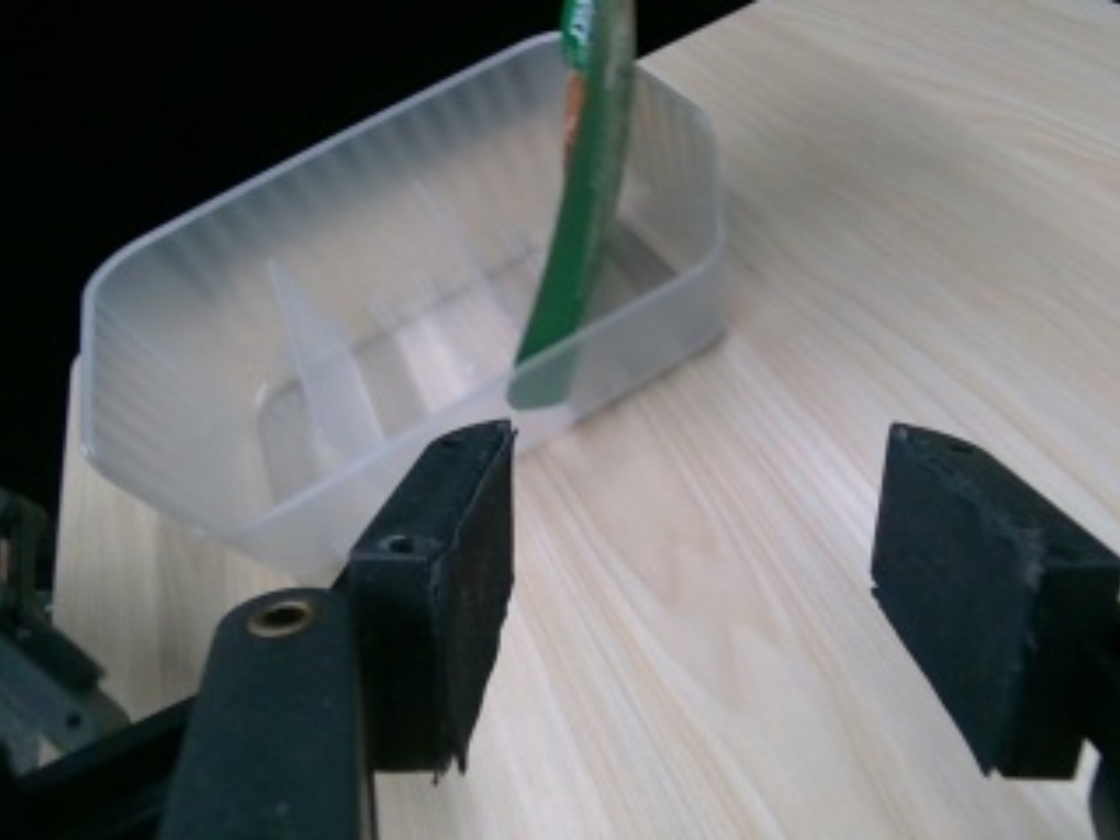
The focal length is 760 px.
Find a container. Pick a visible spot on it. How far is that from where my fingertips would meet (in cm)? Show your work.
Where the fingertips would meet: at (682, 464), depth ≈ 11.2 cm
Container: at (306, 320), depth ≈ 35.8 cm
Ahead = object depth - fingertip depth = 35.8 - 11.2 = 24.6 cm
Right of the fingertips ≈ -15.8 cm
Down from the fingertips ≈ -5.4 cm
Distance = sqrt(ahead^2 + right^2 + down^2) = sqrt(24.6^2 + (-15.8)^2 + (-5.4)^2) = 29.7 cm
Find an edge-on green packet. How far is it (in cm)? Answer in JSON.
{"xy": [600, 47], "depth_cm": 22.3}
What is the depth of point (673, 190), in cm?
32.4
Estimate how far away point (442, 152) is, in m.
0.353
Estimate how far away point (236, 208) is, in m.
0.328
